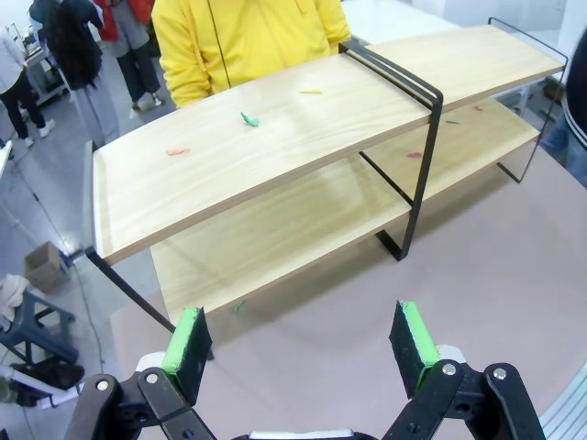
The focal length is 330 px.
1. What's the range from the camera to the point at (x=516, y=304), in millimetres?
530
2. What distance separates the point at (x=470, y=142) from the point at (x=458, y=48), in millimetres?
188
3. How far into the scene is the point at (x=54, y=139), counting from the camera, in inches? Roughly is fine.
118
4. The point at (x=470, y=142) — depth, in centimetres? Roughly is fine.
57
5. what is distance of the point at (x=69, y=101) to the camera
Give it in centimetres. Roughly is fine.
357
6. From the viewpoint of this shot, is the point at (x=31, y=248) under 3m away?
Yes.
